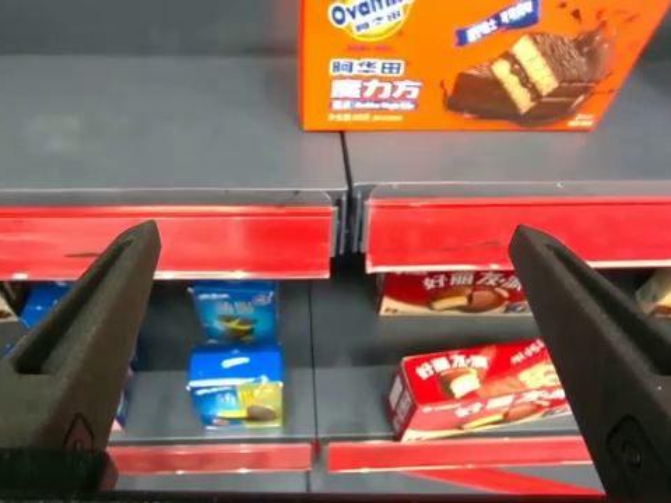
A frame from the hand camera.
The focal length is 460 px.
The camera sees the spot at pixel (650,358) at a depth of 8 centimeters.
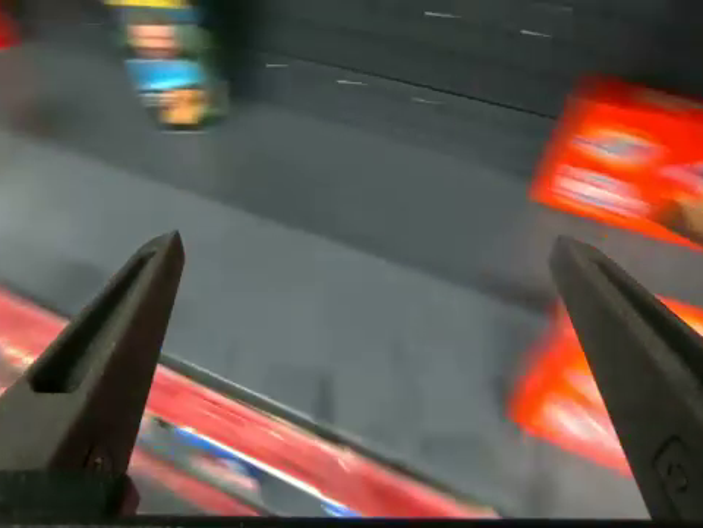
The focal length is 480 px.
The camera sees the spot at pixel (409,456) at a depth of 27 centimeters.
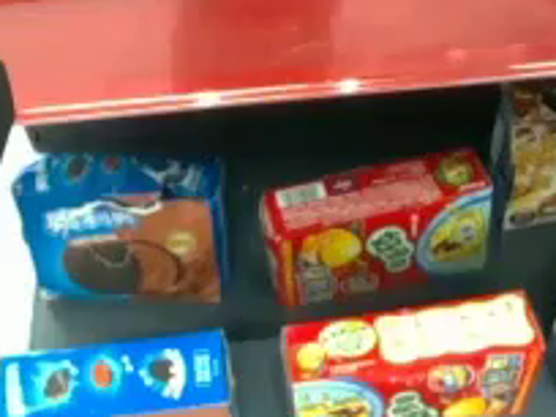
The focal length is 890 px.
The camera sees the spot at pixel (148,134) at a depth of 57 centimeters.
